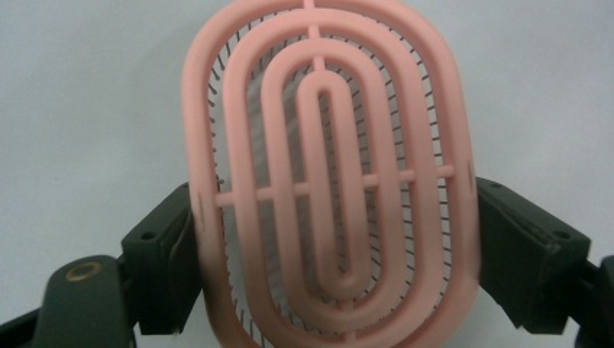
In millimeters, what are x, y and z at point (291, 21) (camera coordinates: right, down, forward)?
(-4, -37, 77)

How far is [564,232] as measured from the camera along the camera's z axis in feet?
0.207

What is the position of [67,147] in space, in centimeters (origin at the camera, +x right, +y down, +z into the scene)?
(-8.4, -1.0, 10.9)

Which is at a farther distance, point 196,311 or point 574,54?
point 574,54

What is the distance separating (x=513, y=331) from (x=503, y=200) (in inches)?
3.38

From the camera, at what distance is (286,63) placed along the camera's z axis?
7.4 cm

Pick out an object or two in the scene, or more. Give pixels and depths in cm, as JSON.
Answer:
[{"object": "pink brush", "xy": [329, 174], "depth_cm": 7.6}]

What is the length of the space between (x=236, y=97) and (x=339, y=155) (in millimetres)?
27

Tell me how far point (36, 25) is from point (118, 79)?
0.032 meters

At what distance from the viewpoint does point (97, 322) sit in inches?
1.96

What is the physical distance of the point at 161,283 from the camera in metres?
0.063

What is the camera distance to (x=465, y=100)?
0.126m

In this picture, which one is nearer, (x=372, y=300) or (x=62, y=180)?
(x=372, y=300)

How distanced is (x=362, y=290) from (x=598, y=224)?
0.400ft

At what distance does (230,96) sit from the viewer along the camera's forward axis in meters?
0.070

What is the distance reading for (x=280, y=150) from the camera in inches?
2.81

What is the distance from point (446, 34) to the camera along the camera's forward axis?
0.410 feet

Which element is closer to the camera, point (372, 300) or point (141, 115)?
point (372, 300)
